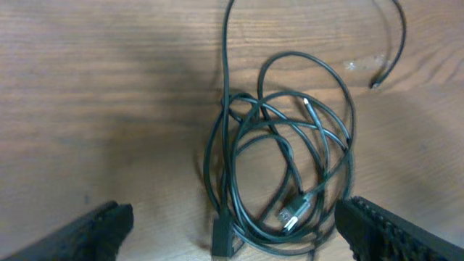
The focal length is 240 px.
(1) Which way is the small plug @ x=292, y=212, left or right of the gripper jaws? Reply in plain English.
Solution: To center on the small plug @ x=292, y=212, the arm must translate right.
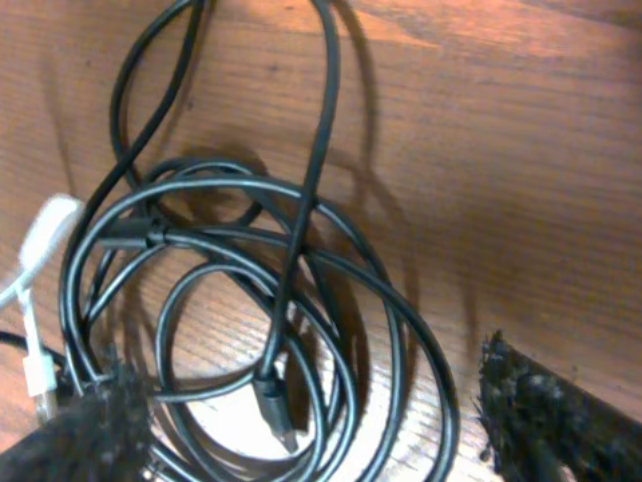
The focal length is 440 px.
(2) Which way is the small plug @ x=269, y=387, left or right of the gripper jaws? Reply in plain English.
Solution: To center on the small plug @ x=269, y=387, the arm must translate left.
